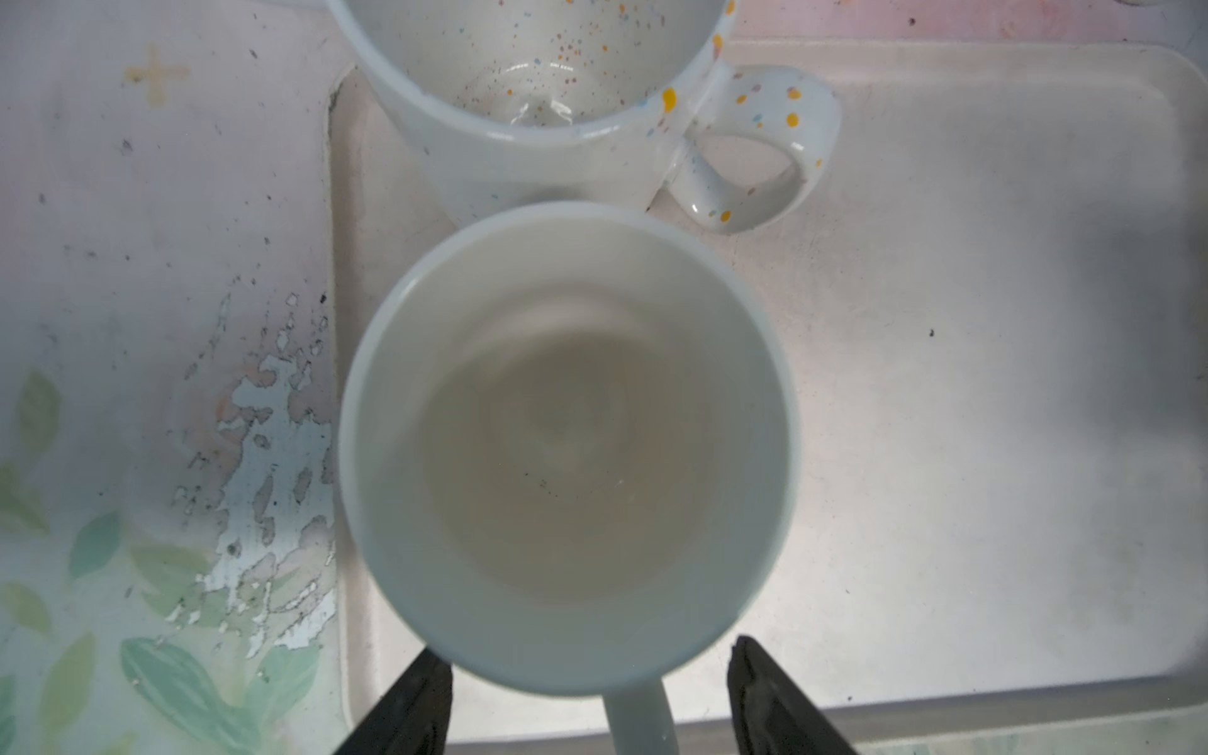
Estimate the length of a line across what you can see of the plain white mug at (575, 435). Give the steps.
Real size ≈ 8.2 cm
Edges: (456, 665), (682, 232)
Apparent size = √((682 - 456)² + (665 - 232)²) = 488 px
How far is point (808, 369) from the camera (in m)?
0.182
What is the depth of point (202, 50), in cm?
16.9
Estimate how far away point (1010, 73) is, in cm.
19.2
